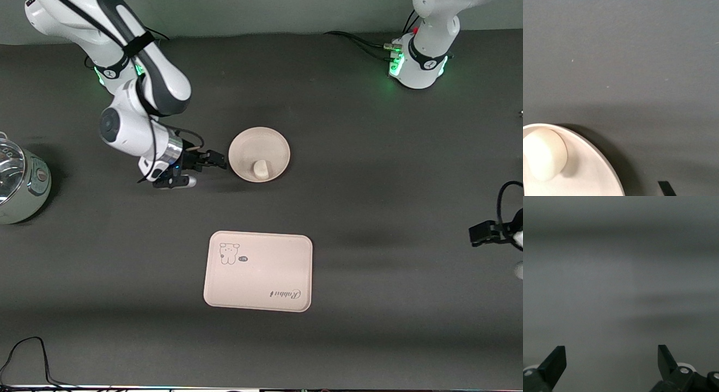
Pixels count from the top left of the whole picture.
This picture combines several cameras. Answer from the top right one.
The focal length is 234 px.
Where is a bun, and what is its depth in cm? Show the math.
Pixel: (543, 153)
Edges: (535, 129), (555, 176)
Apparent size = √((555 - 535)² + (176 - 129)²) = 51 px
True size ≈ 6.3 cm
Depth = focal length · true size / apparent size = 234 · 6.3 / 51 = 28.9 cm
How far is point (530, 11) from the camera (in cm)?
27.6
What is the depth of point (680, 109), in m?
0.229
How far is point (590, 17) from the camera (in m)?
0.244
